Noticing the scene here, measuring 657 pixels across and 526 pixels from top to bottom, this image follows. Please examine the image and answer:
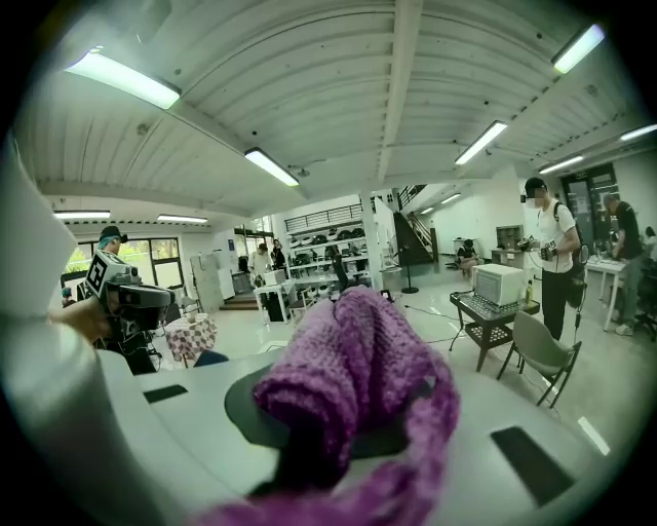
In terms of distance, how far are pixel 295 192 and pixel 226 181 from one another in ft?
5.23

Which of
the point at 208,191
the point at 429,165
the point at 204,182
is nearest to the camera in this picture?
the point at 204,182

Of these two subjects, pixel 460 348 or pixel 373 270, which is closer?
pixel 460 348

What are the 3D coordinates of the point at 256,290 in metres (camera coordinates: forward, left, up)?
(3.010, 1.556, -0.478)

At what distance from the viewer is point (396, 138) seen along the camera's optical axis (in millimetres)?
2039

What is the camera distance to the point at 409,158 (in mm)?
2710

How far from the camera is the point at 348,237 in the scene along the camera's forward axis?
11.686 feet

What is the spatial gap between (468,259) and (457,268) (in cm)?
56.5

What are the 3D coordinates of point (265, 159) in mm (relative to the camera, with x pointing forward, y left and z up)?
(1702, 861, 1400)

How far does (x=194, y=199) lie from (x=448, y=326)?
17.710 ft

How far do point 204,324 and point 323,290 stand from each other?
2717 millimetres

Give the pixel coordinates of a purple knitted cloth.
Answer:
[353, 360]

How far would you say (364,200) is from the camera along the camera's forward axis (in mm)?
3708

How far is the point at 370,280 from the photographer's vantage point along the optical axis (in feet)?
11.91

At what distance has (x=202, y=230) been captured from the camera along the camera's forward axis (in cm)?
456.9

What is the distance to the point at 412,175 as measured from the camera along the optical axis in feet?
11.35

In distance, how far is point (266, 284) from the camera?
3.20 meters

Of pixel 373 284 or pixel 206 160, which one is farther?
pixel 373 284
